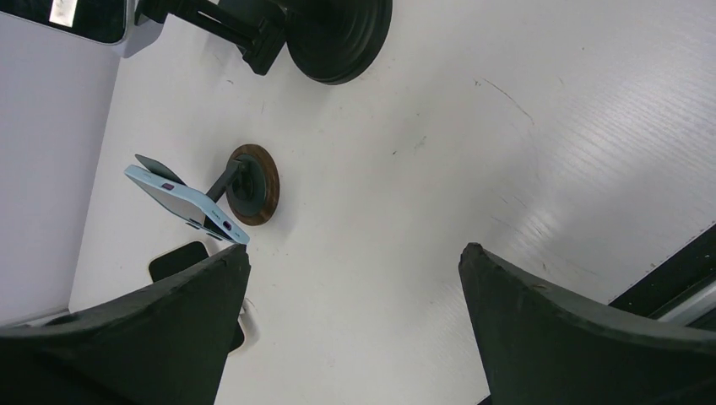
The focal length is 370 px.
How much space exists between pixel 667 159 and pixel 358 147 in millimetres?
216

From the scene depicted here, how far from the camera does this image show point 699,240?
200mm

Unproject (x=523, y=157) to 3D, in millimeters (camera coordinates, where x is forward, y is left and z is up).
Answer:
(247, -113, 33)

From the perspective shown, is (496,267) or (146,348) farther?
(496,267)

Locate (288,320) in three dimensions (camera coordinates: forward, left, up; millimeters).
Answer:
(407, 79, -128)

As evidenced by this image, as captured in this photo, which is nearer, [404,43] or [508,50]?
[508,50]

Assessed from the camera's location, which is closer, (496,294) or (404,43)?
(496,294)

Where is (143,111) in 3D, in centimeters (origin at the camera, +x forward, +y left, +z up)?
(56.2, 33.5, 14.6)

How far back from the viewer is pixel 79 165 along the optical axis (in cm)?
68.5

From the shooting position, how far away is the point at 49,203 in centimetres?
69.6

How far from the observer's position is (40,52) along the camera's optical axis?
53.4cm

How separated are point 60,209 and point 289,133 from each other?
2.070 feet

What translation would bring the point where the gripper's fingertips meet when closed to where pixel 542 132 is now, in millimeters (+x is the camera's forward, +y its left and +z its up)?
(89, -122, 66)

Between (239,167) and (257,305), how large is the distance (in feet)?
0.547

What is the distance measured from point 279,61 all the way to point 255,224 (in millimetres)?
180

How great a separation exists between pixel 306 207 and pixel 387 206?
0.096 metres

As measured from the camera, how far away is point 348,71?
0.313 m

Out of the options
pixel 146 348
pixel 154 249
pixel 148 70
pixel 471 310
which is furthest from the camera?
pixel 154 249

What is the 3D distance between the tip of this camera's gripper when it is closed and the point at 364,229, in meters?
0.183

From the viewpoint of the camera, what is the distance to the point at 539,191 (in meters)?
0.244

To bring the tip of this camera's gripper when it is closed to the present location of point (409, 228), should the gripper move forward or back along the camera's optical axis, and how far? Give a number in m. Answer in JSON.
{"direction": "forward", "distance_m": 0.155}

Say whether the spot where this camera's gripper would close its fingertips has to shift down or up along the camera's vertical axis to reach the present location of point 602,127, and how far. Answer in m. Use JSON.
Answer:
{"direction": "up", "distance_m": 0.065}

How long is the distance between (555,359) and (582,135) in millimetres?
191

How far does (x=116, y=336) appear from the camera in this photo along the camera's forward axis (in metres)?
0.066

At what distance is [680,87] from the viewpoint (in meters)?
0.197

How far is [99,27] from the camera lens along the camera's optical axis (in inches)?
6.93

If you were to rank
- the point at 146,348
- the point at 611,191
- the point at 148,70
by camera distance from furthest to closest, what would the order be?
the point at 148,70 > the point at 611,191 > the point at 146,348
